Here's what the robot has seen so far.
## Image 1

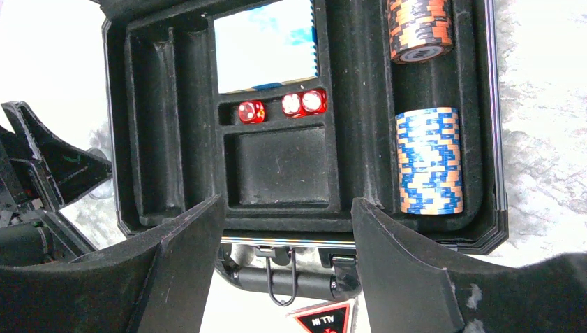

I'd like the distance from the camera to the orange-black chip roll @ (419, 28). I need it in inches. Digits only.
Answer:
7.3
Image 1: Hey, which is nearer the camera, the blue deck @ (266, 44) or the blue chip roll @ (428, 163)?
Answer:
blue chip roll
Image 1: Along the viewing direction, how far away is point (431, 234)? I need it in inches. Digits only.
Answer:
7.7
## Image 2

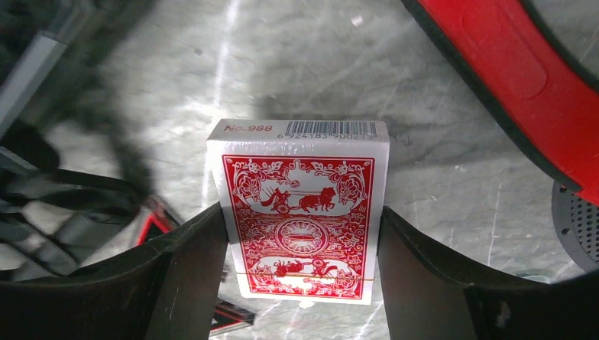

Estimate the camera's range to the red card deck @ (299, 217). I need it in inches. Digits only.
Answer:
5.2
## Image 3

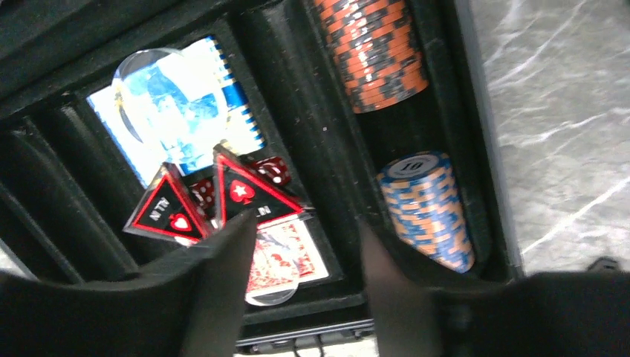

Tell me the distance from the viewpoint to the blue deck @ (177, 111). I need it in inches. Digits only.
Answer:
7.1
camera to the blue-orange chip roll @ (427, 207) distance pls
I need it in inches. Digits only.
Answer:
6.6
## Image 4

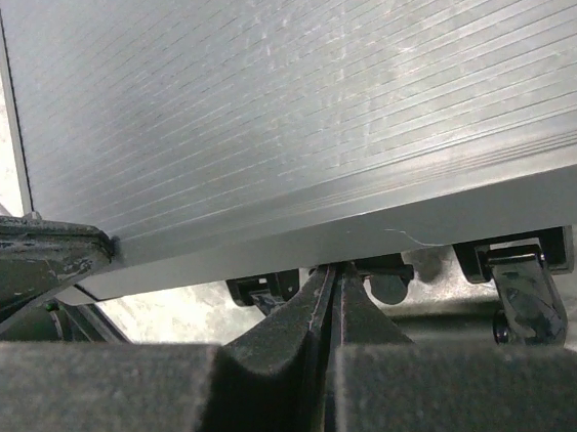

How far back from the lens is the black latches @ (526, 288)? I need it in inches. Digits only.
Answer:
5.5
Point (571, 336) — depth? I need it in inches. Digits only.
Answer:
6.3
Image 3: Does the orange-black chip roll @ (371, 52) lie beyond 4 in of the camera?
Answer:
Yes
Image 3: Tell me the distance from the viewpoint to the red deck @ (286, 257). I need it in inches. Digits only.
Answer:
8.6
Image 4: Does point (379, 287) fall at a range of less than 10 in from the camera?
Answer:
Yes
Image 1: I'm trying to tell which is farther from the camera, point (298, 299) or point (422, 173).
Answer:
point (298, 299)
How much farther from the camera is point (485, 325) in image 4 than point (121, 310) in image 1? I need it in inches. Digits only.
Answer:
3.9
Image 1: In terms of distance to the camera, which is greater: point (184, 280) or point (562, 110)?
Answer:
point (562, 110)
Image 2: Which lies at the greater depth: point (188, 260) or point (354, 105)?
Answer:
point (354, 105)
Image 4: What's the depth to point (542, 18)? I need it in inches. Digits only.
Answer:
2.9
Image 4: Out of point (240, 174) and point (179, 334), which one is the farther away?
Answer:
point (179, 334)
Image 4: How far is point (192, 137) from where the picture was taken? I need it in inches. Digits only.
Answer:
5.7
